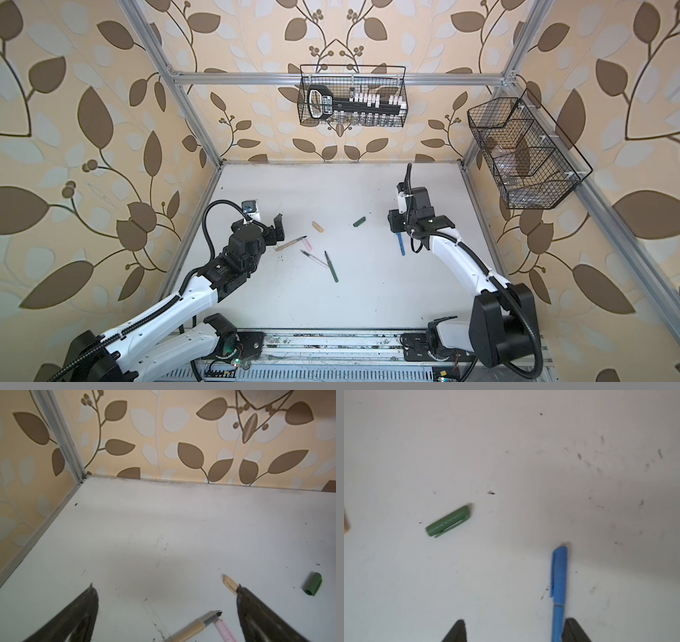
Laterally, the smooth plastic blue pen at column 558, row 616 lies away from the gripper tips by 4.7 centimeters to the right.
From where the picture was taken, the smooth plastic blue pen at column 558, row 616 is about 21.1 centimeters away.
